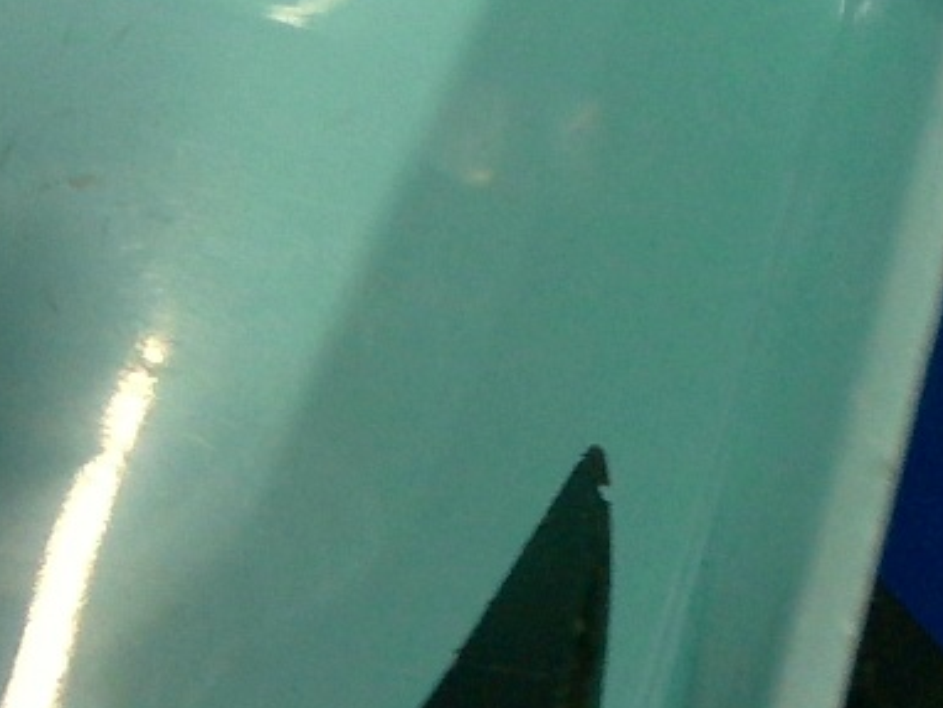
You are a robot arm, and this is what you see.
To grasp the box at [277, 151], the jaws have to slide left.
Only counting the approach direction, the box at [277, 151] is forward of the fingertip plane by 3.4 inches.
